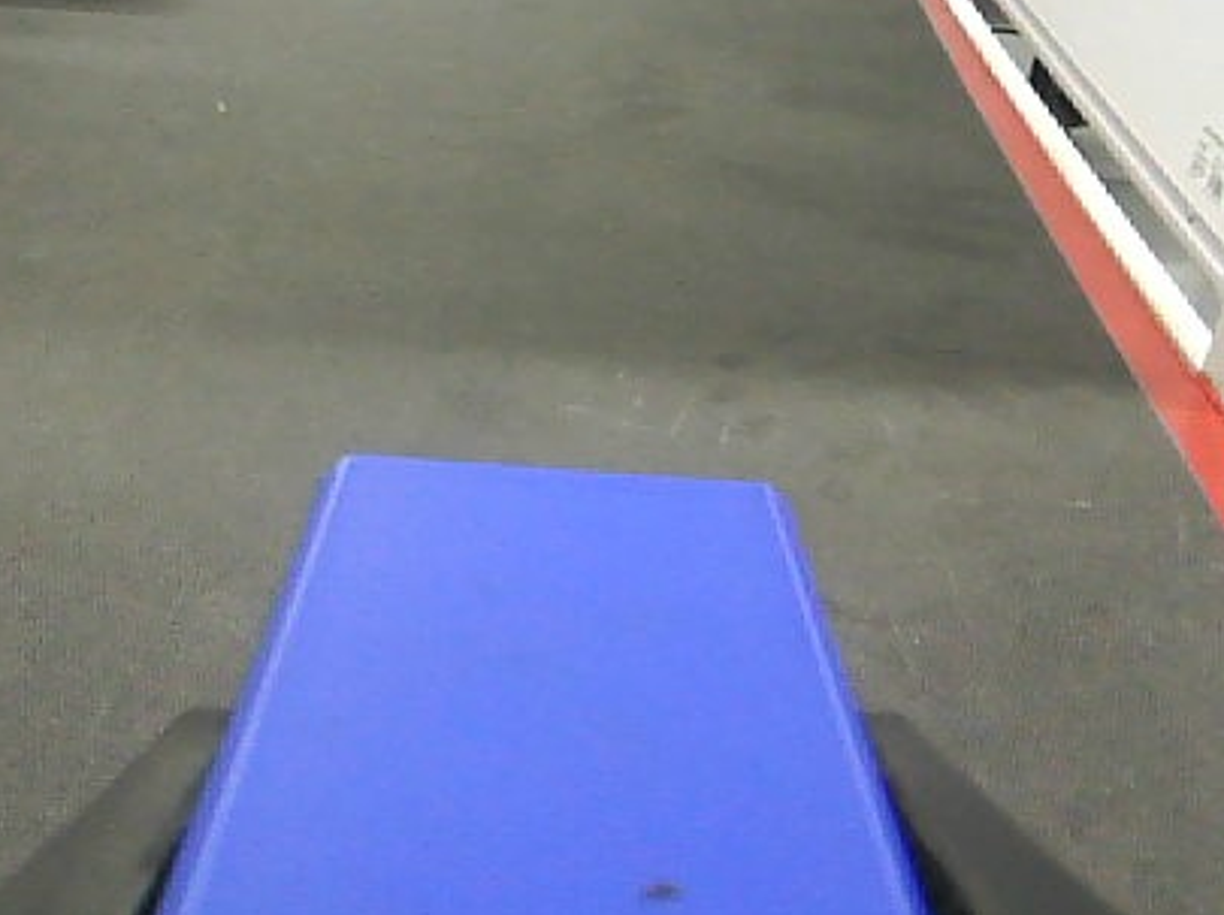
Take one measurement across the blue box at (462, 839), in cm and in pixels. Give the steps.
Physical span ≈ 4.5 cm
Edges: (185, 839), (905, 839)
Span in the image = 905 − 185 = 720 px
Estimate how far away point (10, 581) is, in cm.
48.4
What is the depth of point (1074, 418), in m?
0.62
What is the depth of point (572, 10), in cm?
105.8
